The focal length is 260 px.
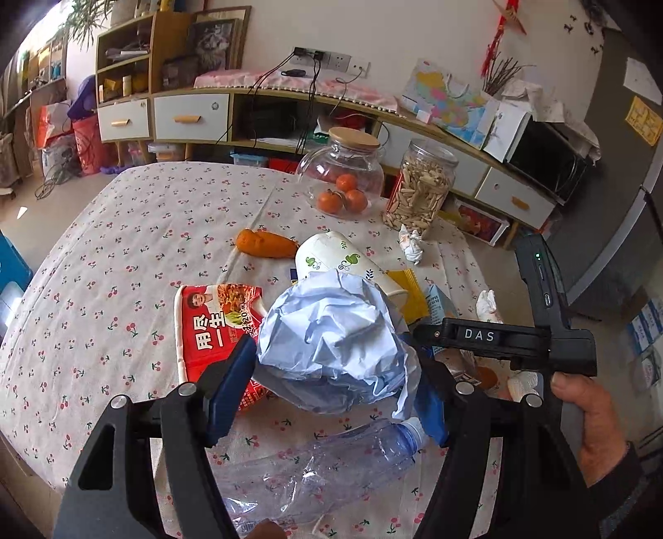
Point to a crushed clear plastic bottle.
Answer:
(327, 464)

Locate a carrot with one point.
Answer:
[265, 245]

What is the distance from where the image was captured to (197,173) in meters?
0.42

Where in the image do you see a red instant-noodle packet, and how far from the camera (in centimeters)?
(216, 327), 20.4 centimeters

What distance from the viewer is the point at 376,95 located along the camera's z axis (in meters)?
0.76

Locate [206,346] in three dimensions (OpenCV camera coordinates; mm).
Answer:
(-101, 60, 192)

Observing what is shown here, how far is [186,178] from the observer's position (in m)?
0.41

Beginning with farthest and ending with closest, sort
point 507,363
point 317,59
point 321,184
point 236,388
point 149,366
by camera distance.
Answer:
point 317,59 > point 321,184 > point 507,363 > point 149,366 > point 236,388

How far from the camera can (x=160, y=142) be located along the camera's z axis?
33.33 inches

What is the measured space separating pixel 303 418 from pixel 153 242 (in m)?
0.29

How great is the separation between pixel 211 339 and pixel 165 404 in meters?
0.14

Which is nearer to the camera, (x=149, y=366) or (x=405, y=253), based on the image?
(x=149, y=366)

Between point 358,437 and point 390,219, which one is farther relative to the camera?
point 390,219

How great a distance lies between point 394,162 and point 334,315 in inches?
37.00

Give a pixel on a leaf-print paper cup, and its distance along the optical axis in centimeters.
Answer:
[335,258], 20.0 centimeters

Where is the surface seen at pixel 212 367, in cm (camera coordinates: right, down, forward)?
(-4.2, 3.5, 8.4)

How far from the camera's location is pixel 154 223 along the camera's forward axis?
31.4 cm

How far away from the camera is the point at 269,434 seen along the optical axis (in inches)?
7.26

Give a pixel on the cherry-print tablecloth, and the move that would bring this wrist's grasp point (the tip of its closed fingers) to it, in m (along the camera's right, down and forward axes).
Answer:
[124,248], offset (-0.283, -0.071, 0.143)

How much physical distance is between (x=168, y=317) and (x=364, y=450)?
0.23 metres

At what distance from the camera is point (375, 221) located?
42.1 cm

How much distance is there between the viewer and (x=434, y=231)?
443mm
